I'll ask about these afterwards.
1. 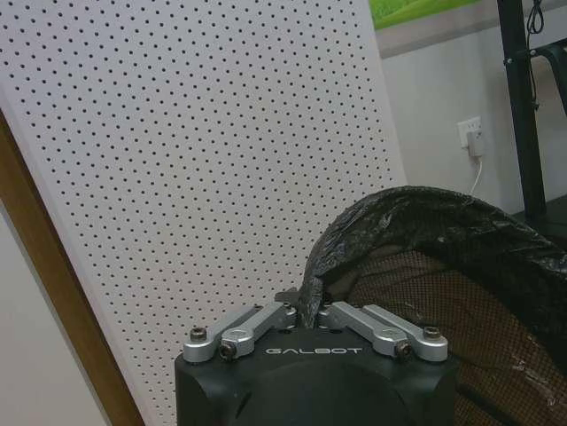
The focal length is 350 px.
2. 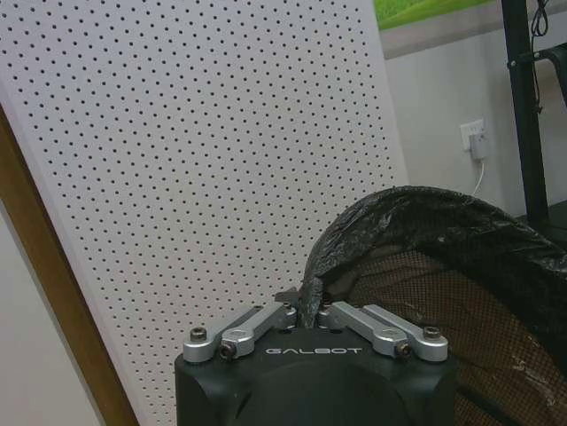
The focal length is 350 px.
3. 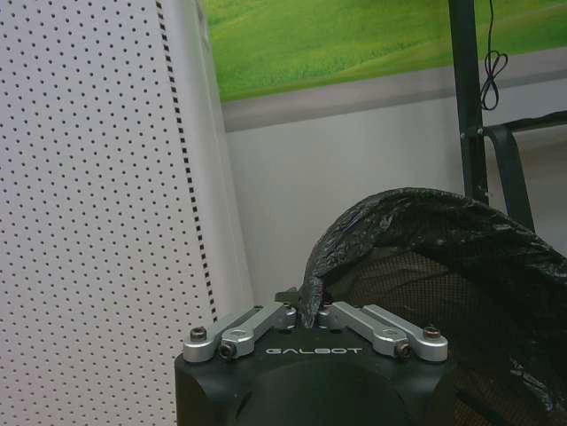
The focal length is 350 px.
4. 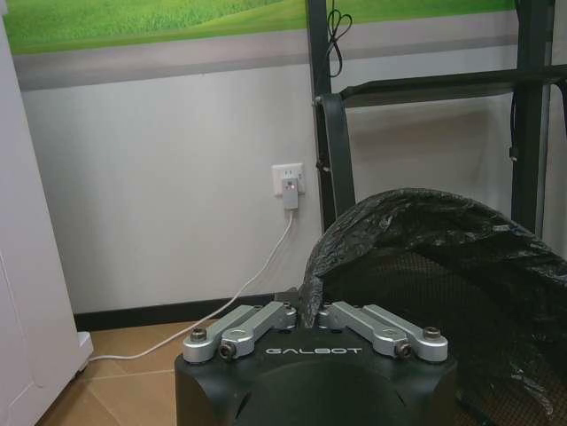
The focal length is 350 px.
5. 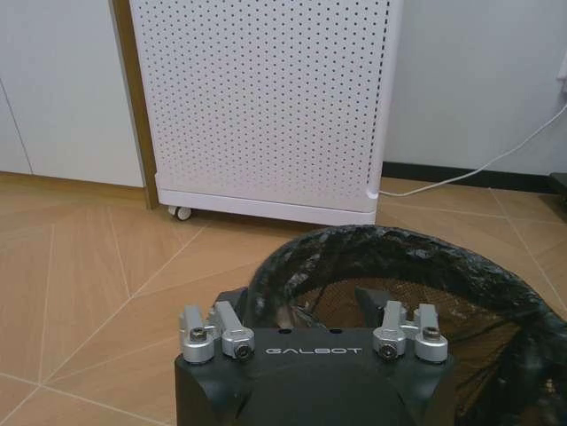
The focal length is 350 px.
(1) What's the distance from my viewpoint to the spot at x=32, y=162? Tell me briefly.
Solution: 104.8 cm.
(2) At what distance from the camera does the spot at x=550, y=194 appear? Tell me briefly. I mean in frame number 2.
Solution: Around 123.1 cm.
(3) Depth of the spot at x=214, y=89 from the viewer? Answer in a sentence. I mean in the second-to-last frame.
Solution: I'd say 91.6 cm.
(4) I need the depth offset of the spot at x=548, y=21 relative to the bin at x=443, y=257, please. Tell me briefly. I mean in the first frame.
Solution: Something like 84.1 cm.
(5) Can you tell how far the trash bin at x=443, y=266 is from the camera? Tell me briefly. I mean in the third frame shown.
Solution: 28.6 cm, roughly.
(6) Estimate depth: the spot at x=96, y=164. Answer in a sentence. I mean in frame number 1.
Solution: It's roughly 49.0 cm from the lens.
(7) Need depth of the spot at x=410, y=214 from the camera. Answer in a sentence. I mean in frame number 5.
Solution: I'd say 101.1 cm.
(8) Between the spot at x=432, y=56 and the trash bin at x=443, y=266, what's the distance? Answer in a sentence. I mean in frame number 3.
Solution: I get 89.0 cm.
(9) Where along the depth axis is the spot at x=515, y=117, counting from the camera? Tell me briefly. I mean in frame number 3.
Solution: Maybe 99.2 cm.
